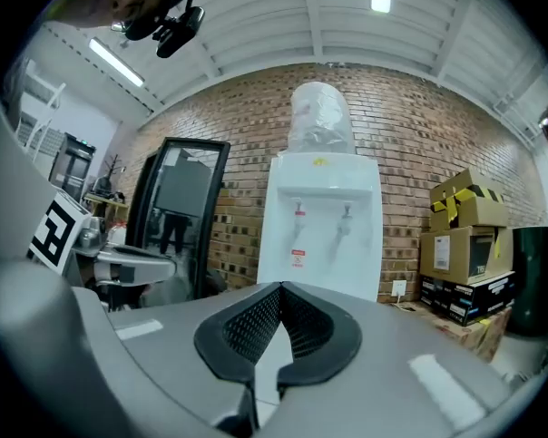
Input: depth from camera for the point at (210, 150)
Output: roughly 61.3 cm
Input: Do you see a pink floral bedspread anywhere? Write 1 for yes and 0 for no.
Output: 0
Input: Taking 64 cm as the threshold, is the point at (345, 239) beyond it from the camera? Write 1 for yes and 0 for no.
Output: 0
